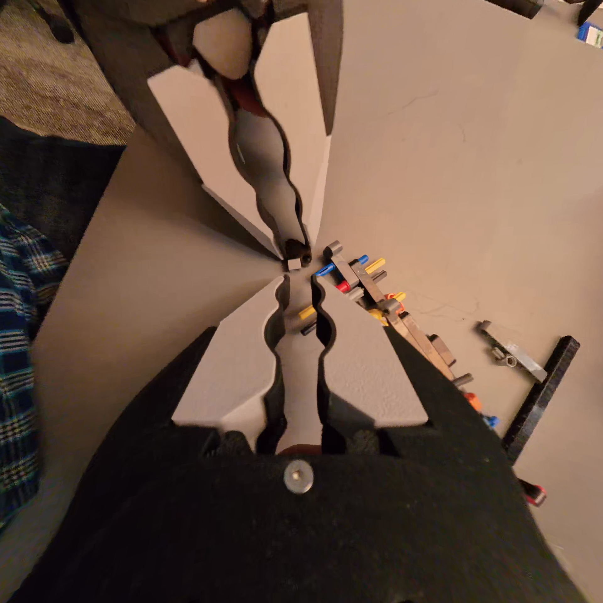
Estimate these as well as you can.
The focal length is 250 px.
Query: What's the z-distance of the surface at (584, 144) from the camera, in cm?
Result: 21.7 cm.
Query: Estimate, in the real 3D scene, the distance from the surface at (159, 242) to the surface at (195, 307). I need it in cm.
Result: 4.9 cm.
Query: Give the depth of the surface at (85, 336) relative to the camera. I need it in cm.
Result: 15.1 cm.
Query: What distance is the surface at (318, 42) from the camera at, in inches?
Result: 3.9 in.
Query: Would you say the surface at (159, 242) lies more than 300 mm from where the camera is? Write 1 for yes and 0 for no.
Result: 0
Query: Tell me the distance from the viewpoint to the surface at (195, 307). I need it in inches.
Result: 6.3 in.
